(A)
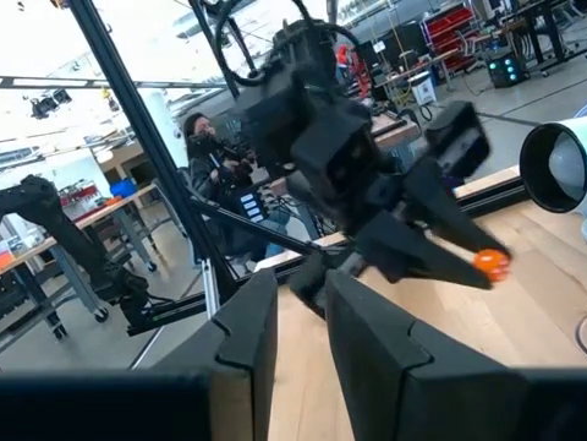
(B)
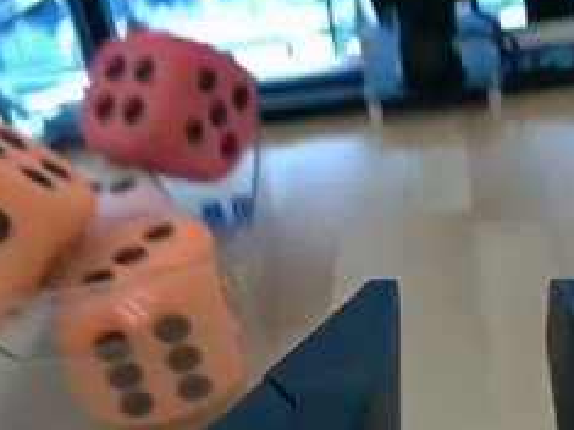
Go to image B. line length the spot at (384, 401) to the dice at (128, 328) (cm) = 32.4
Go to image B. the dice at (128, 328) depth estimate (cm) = 39.3
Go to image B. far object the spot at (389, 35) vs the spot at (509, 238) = spot at (389, 35)
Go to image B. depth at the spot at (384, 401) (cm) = 8.2
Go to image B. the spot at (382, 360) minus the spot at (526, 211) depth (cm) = -46.2
